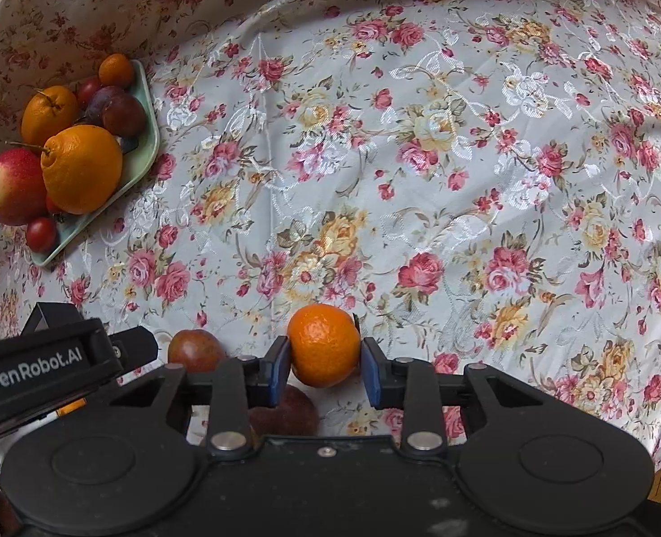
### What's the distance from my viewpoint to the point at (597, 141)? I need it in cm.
16.7

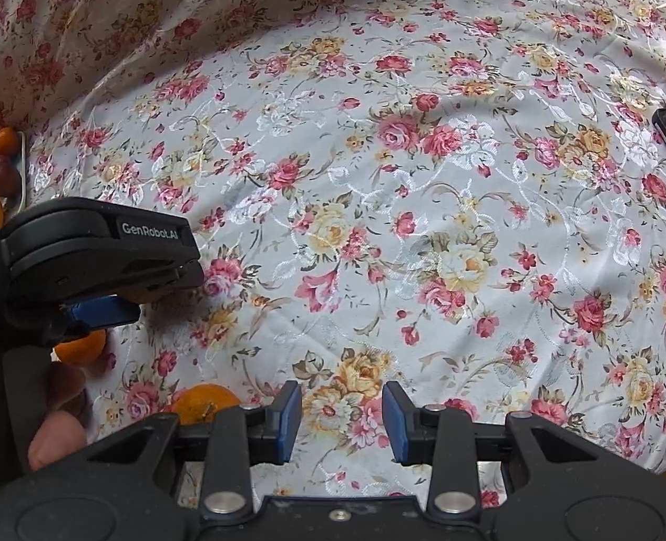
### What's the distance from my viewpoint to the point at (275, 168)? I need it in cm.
25.7

